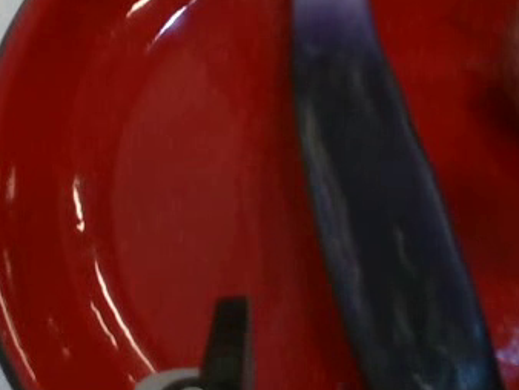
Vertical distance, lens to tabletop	11 in
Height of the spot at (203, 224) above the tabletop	0 in
